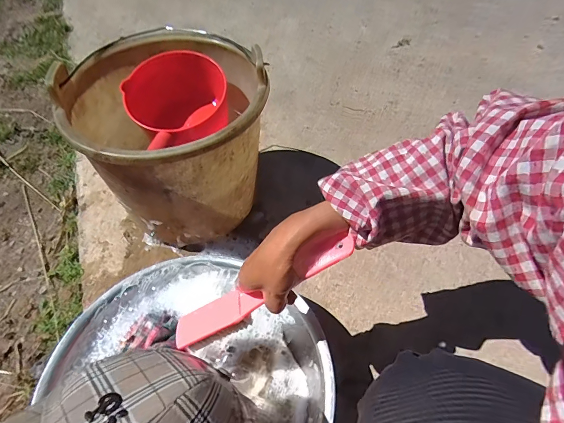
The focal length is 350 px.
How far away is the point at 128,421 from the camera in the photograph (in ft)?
0.833

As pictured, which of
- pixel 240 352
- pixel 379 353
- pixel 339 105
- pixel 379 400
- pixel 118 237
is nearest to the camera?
pixel 379 400

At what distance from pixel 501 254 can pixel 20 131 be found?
1155 millimetres

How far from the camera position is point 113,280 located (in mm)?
655

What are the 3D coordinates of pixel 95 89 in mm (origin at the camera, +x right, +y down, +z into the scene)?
(-330, -217, 630)

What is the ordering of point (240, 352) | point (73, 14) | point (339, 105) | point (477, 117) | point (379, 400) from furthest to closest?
1. point (73, 14)
2. point (339, 105)
3. point (240, 352)
4. point (477, 117)
5. point (379, 400)

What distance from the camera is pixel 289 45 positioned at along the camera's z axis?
122.5cm

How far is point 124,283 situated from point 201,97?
397mm

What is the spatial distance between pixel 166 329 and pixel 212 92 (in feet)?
1.501

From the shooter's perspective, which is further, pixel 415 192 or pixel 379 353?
pixel 379 353

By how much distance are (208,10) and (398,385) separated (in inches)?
56.65

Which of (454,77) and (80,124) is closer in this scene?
(80,124)

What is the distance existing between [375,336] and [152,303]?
0.368 metres

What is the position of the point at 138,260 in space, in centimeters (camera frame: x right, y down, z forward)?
(-27.8, 9.5, 68.7)

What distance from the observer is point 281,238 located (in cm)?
35.5

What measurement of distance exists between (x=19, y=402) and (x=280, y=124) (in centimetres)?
78.3

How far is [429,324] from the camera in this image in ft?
1.999

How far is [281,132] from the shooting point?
36.65 inches

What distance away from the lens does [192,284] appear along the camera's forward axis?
56.8 cm

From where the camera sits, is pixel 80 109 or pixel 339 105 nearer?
pixel 80 109

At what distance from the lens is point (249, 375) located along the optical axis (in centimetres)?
50.5

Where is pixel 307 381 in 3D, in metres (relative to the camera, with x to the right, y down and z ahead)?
(0.035, 0.240, 0.499)

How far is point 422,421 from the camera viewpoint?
219 millimetres
